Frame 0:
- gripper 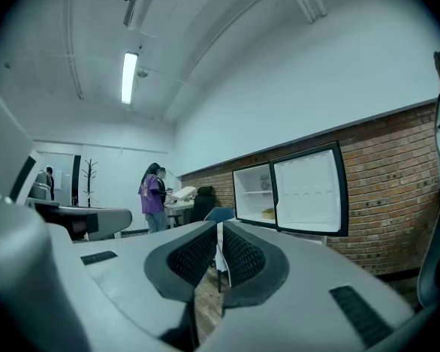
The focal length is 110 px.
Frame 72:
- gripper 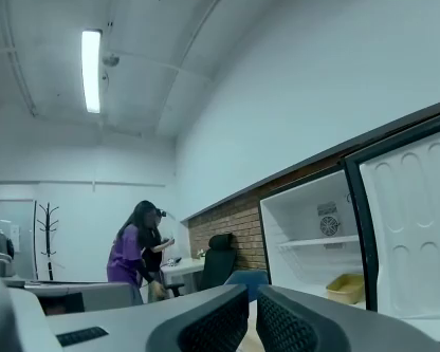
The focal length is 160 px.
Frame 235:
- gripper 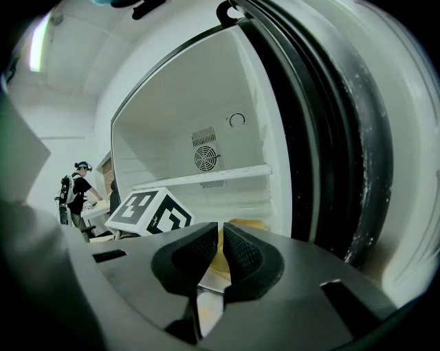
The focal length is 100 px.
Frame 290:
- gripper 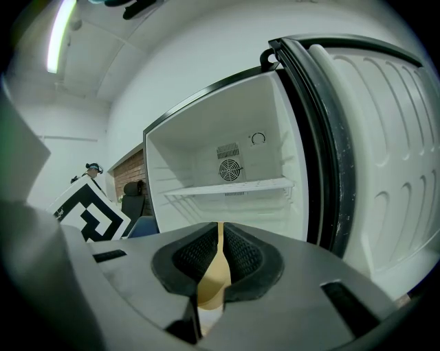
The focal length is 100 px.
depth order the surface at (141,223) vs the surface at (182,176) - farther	The surface at (141,223).
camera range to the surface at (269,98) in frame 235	0.07m.
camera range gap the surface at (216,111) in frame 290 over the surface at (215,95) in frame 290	0.05m.
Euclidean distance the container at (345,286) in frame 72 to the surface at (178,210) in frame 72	2.96m.
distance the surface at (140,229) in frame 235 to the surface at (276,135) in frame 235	0.15m.
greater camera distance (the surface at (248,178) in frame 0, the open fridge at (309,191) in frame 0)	The surface at (248,178) in frame 0.
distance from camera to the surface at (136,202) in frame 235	0.11m.
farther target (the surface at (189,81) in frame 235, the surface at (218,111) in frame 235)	The surface at (218,111) in frame 235.
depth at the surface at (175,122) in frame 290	0.25m.
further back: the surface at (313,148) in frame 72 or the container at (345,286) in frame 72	The surface at (313,148) in frame 72.
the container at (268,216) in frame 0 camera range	0.85m.
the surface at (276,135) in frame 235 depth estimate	0.08m.
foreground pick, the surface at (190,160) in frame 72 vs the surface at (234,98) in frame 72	The surface at (234,98) in frame 72.
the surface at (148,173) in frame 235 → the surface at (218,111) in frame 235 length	0.31m.
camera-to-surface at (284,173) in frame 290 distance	0.24m.
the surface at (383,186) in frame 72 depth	0.24m.
